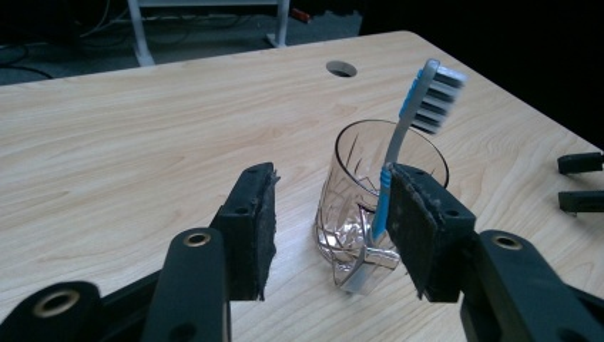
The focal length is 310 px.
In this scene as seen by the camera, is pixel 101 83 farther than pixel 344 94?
No

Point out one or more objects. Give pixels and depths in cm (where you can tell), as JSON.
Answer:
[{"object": "glass", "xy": [356, 207]}, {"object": "brush", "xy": [399, 143], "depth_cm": 13.9}]

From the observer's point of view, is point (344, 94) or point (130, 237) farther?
point (344, 94)

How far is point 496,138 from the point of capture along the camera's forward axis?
420 mm

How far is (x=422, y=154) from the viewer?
0.23m

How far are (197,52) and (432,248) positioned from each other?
1810 millimetres

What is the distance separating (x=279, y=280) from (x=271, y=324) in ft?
0.11

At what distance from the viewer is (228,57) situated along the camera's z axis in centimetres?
44.6

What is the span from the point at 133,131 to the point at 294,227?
0.20m

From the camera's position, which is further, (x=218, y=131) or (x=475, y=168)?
(x=475, y=168)

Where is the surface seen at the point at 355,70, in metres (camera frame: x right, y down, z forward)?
(0.083, -0.158, 0.483)

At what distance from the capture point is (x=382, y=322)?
9.08 inches

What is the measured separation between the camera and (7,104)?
31.5cm

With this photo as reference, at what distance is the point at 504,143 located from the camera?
1.367ft

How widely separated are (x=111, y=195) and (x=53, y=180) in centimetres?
5.3

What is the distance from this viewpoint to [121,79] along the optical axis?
37.3 cm

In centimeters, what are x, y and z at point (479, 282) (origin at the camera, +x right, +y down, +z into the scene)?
(3.9, 2.4, 6.7)

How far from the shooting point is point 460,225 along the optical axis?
2.82 inches
